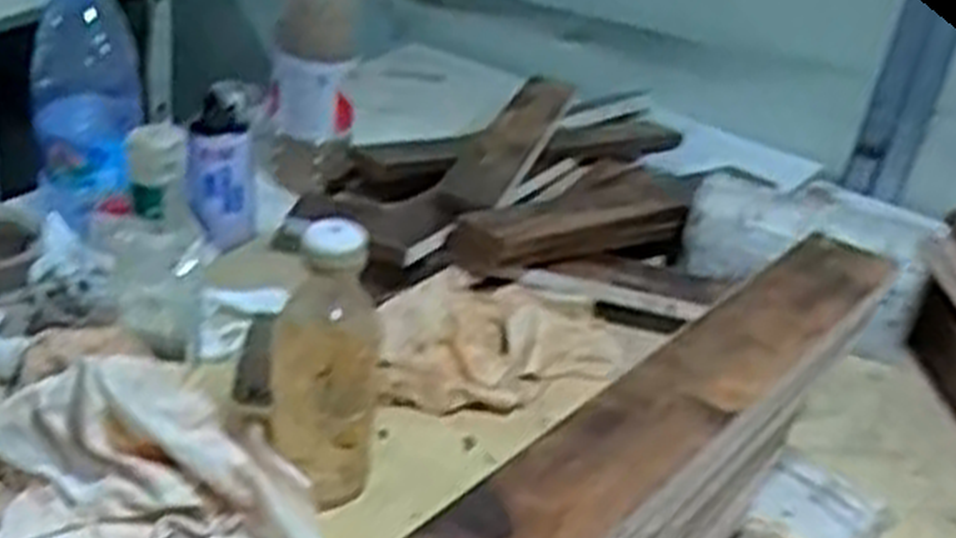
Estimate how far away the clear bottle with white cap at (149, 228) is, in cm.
88.9
